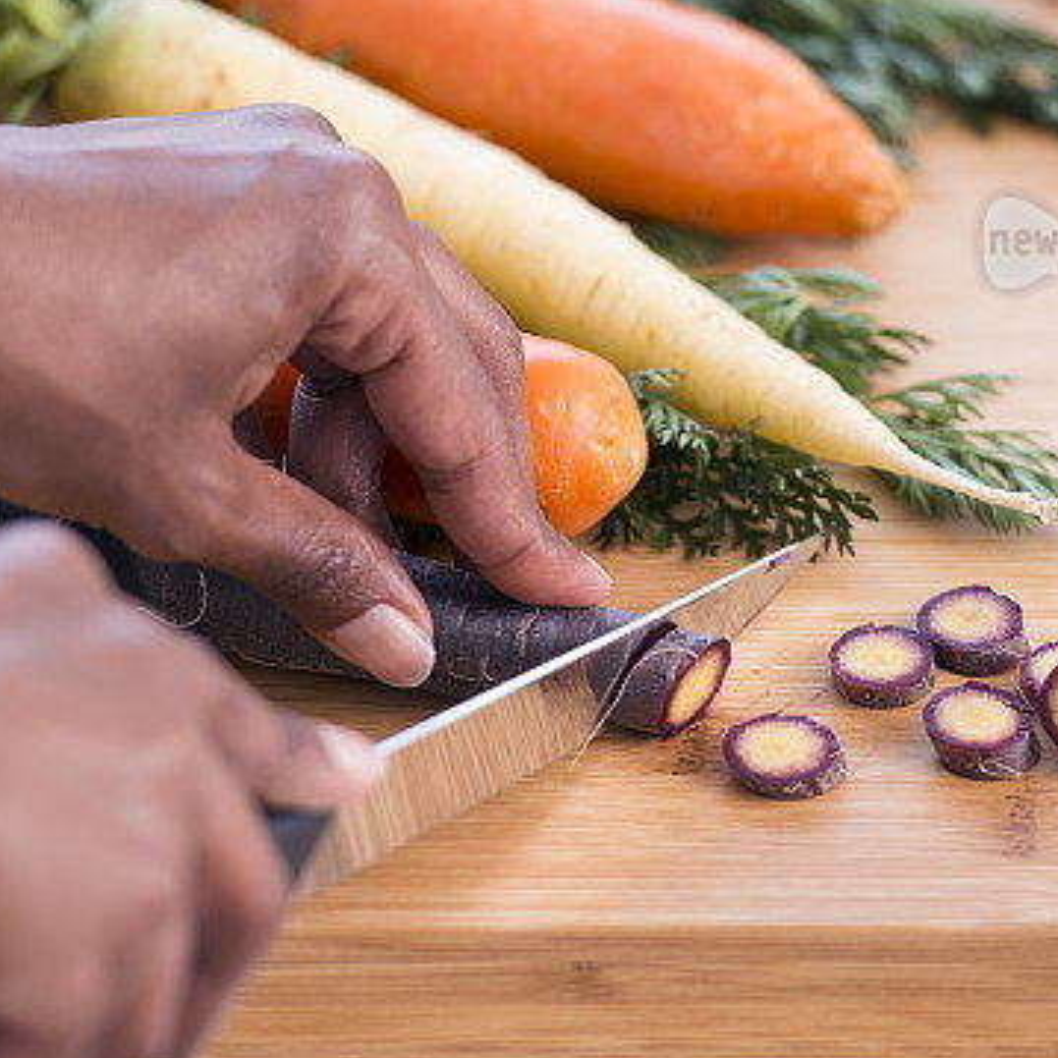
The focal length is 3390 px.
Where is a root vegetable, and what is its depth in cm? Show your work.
Pixel: (499, 231)
Edges: (101, 10), (1047, 514)
Size in pixels = √((1047 - 101)² + (514 - 10)²) = 1072 px
Actual size ≈ 17.8 cm
Depth = focal length × actual size / size in pixels = 3390 × 17.8 / 1072 = 56.3 cm
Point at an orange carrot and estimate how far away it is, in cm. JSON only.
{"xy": [555, 57], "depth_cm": 61.2}
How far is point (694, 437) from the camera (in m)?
0.52
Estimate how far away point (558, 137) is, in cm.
60.9
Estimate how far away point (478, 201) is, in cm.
56.9
